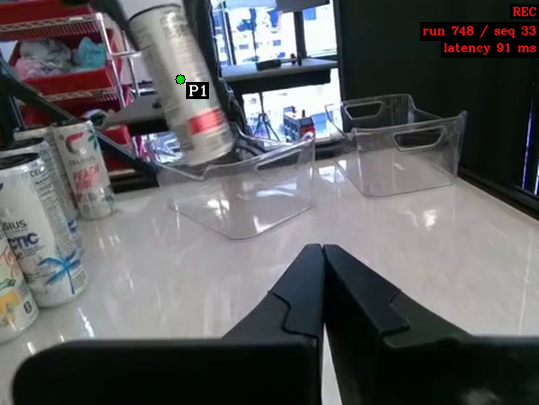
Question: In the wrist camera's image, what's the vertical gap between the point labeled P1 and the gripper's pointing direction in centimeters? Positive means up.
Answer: +3.1

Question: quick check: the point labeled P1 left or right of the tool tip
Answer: left

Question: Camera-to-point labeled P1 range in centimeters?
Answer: 37.6

